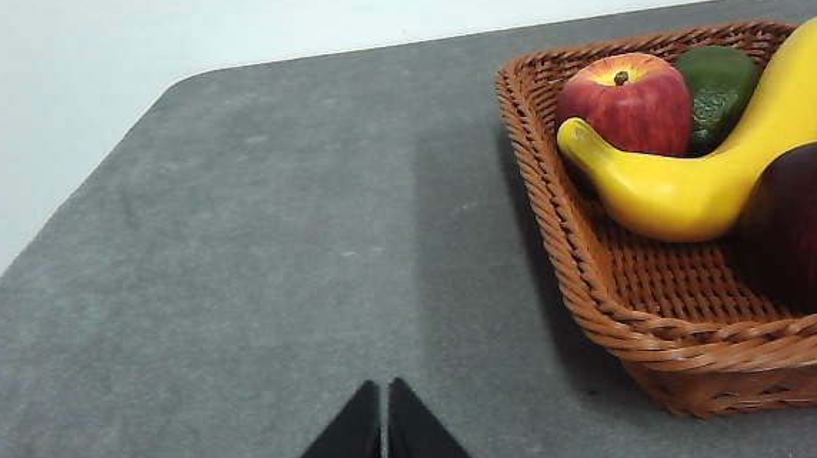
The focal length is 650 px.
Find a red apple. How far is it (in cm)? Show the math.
Location: (633, 96)
Opposite edges: (562, 91), (692, 109)
Apparent span = √((692 - 562)² + (109 - 91)²) = 131 px
True span ≈ 6.5 cm
Distance from the camera = focal length × true span / apparent span = 650 × 6.5 / 131 = 32.3 cm
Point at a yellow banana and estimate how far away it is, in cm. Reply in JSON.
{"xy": [664, 199], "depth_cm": 28.8}
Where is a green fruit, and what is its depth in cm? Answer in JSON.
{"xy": [722, 74], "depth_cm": 35.8}
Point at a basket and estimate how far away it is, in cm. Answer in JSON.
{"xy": [706, 343], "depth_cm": 19.8}
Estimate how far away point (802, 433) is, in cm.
23.5
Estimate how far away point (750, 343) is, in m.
0.196
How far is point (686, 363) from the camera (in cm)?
19.7
